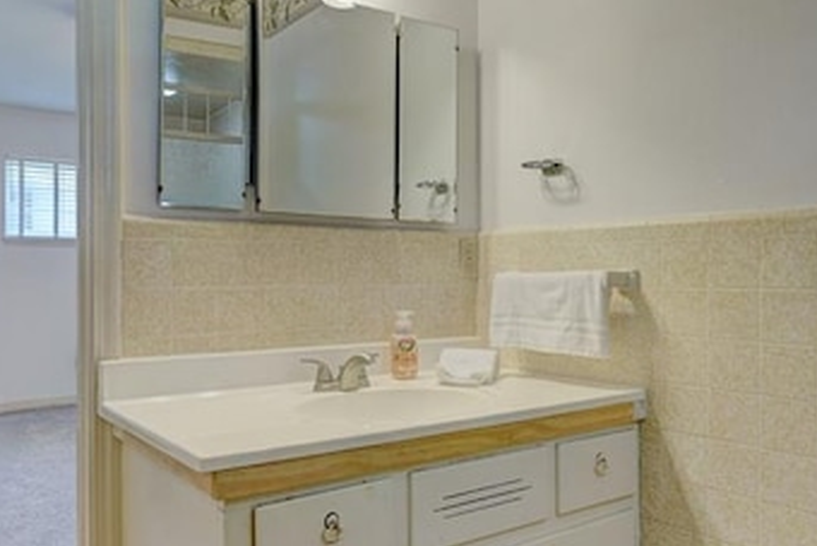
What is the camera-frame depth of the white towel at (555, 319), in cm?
172.3
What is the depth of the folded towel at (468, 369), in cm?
179.5
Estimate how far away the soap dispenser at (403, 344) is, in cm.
181.3
